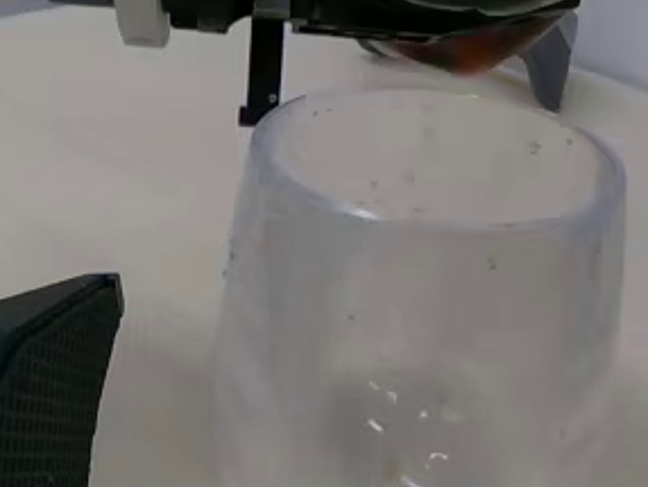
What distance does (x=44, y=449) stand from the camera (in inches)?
3.08

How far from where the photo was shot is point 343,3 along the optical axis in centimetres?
21.4

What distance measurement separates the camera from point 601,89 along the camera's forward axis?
66.3 centimetres

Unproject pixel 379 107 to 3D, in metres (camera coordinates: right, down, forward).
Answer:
(0.010, -0.025, 0.162)

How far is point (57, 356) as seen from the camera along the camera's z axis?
8.2 centimetres

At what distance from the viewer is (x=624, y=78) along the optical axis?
675mm

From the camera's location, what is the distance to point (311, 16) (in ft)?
0.72

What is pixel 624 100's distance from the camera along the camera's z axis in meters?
0.64

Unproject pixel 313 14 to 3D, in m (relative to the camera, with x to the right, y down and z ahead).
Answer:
(-0.003, -0.056, 0.219)

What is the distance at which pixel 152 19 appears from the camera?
8.19 inches

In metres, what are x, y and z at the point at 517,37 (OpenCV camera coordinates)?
(0.047, -0.050, 0.216)

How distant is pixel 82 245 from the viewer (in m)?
0.43
